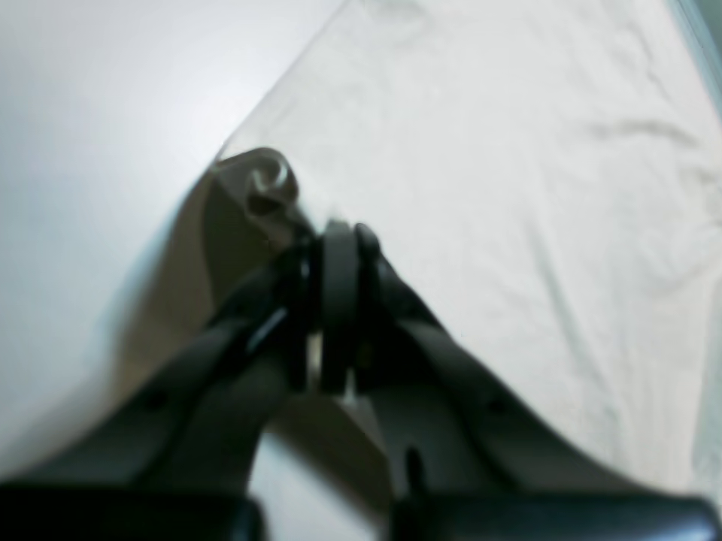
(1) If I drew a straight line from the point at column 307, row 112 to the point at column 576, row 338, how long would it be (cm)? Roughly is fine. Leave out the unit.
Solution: 23
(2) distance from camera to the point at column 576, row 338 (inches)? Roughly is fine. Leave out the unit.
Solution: 11
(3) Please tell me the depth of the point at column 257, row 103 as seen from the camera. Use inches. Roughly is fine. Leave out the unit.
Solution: 7
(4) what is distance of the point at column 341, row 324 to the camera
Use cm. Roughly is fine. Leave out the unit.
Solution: 10
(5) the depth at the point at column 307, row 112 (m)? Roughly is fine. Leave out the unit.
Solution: 0.18
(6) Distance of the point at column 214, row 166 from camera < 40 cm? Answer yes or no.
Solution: Yes
